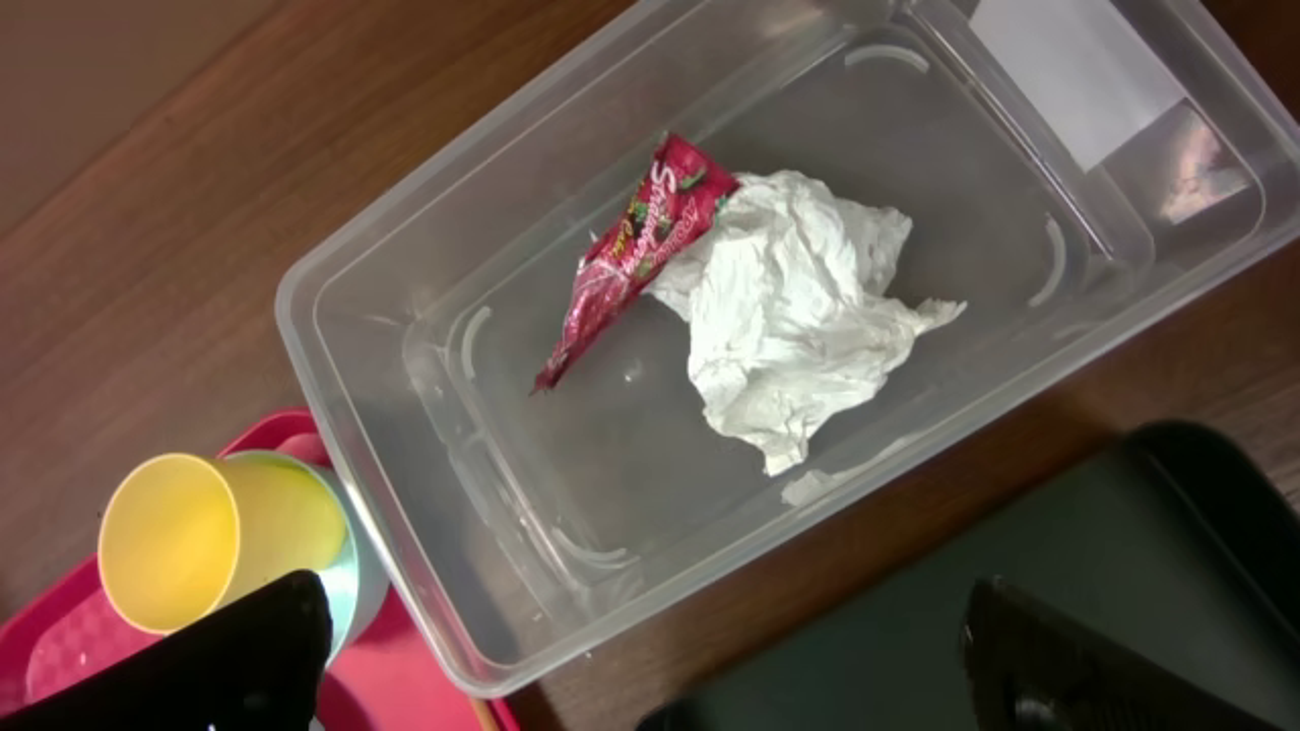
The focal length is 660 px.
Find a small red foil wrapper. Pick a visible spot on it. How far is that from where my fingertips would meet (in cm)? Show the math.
Where the fingertips would meet: at (642, 605), depth ≈ 9.5 cm
Small red foil wrapper: at (683, 189), depth ≈ 29.6 cm
Forward = object depth - fingertip depth = 29.6 - 9.5 = 20.1 cm
Right of the fingertips ≈ 1.8 cm
Down from the fingertips ≈ -11.3 cm
Total distance = √(forward² + right² + down²) = √(20.1² + 1.8² + (-11.3)²) = 23.1 cm
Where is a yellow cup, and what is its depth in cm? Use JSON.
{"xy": [214, 524], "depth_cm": 30.7}
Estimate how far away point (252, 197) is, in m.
0.40
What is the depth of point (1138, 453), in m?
0.28
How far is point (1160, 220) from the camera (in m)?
0.25
